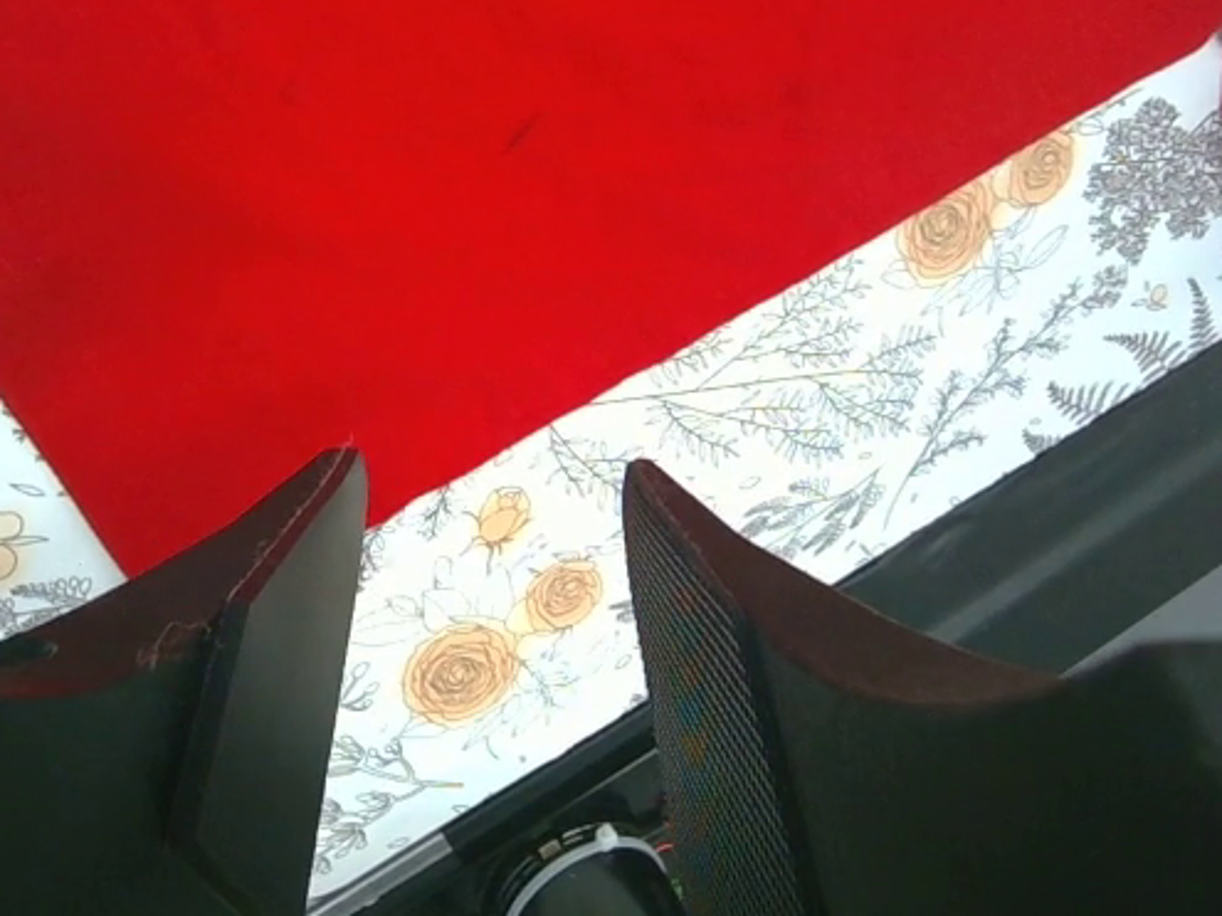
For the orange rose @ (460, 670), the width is 39 mm.
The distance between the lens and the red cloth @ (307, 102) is 233 mm.
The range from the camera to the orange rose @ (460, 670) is 309 mm.
